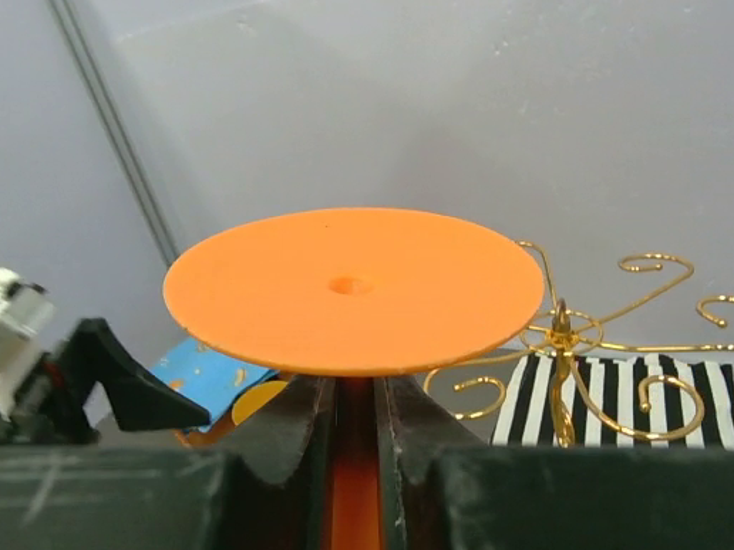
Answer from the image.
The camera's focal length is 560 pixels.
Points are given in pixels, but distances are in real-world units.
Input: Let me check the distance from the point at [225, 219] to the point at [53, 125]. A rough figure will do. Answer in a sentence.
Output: The point at [53, 125] lies at a distance from the point at [225, 219] of about 34 cm.
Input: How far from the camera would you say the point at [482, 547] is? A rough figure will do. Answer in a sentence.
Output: From where the picture was taken, the point at [482, 547] is about 3 cm away.
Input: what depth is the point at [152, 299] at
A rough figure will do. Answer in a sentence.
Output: The point at [152, 299] appears at a camera distance of 117 cm.
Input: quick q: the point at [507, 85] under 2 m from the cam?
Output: Yes
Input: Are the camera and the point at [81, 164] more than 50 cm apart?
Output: Yes
